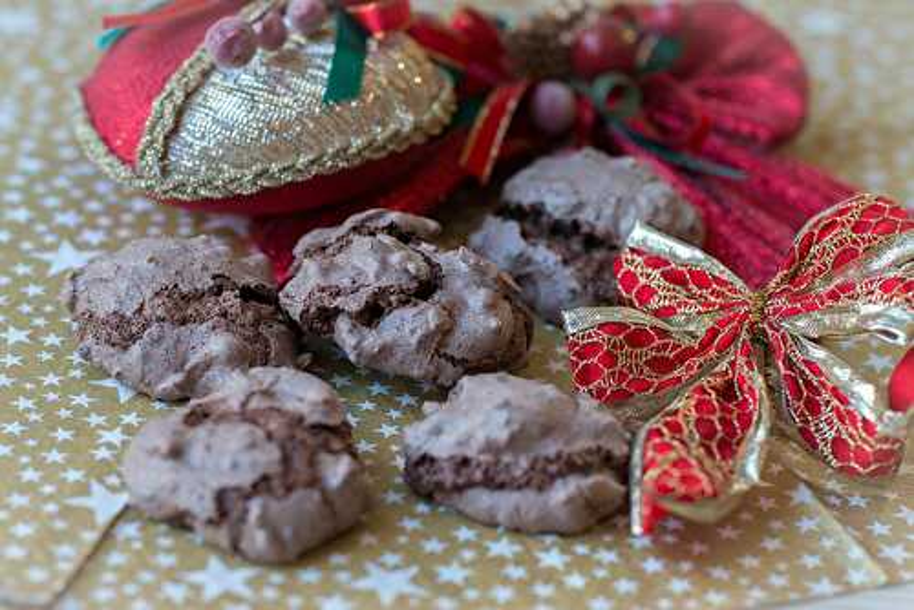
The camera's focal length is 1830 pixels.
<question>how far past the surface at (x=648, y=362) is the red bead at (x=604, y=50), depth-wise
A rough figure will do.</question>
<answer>Relative to the surface at (x=648, y=362), the red bead at (x=604, y=50) is further back by 0.07m.</answer>
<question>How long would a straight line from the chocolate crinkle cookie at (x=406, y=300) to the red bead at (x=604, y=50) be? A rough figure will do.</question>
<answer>From the chocolate crinkle cookie at (x=406, y=300) to the red bead at (x=604, y=50) it is 0.11m.</answer>
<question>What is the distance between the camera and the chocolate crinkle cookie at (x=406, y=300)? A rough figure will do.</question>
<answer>The distance between the camera and the chocolate crinkle cookie at (x=406, y=300) comes out to 0.36m.</answer>
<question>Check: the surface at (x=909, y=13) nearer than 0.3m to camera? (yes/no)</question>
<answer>No.</answer>
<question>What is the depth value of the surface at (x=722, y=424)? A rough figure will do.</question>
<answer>The camera sees the surface at (x=722, y=424) at a depth of 0.36m.</answer>
